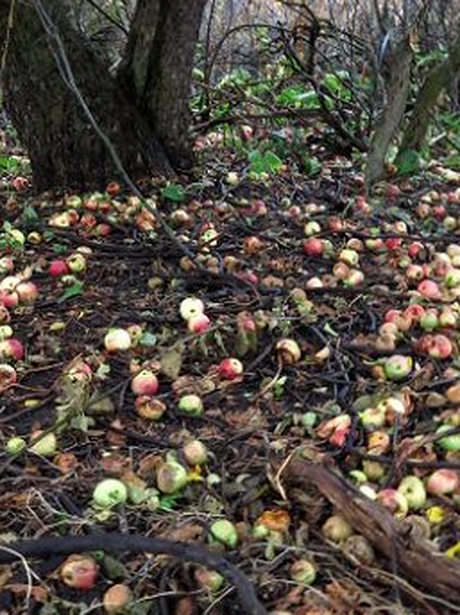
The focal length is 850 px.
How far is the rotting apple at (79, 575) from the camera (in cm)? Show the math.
Endpoints: (59, 572), (98, 572)
Actual span ≈ 8.1 cm
Span in the image = 98 − 59 = 39 px
Depth = focal length × actual span ÷ span in the image = 850 × 8.1 ÷ 39 = 176.5 cm
